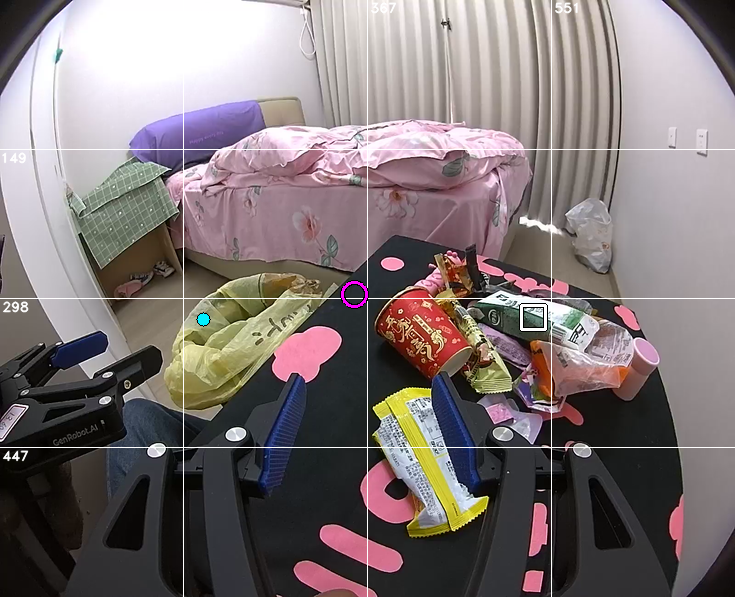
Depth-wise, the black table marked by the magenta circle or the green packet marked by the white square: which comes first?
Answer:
green packet
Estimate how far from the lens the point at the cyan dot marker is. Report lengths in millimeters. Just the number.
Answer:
399
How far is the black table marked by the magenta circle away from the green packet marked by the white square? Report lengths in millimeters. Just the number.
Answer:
235
